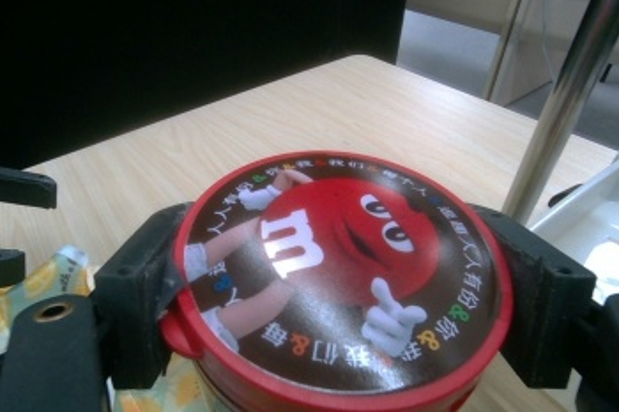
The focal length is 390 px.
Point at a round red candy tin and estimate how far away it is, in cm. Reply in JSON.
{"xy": [340, 313], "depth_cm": 6.7}
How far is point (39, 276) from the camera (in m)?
0.229
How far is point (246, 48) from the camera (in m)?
1.045
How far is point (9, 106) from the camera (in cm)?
75.7
